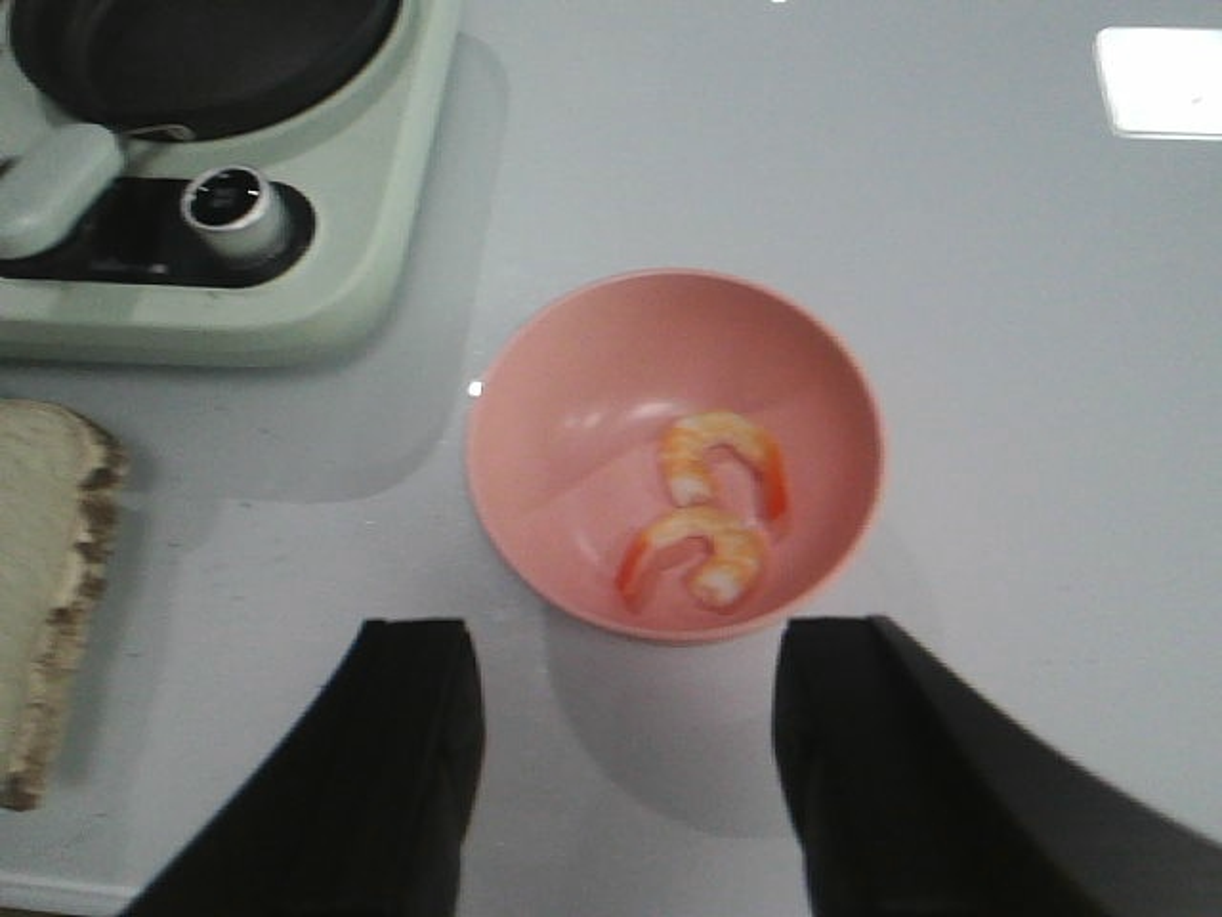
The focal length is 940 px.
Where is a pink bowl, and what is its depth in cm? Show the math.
Pixel: (634, 352)
Edges: (536, 315), (813, 592)
Size in the image = sqrt((813 - 536)^2 + (592 - 315)^2) = 392 px
Physical size: about 13.2 cm
Depth = focal length * physical size / size in the image = 940 * 13.2 / 392 = 31.7 cm
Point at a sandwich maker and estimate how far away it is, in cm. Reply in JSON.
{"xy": [214, 157], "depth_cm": 37.5}
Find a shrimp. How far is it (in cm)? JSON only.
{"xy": [732, 568], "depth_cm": 32.3}
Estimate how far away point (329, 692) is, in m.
0.100
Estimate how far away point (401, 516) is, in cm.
36.3
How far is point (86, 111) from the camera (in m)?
0.380
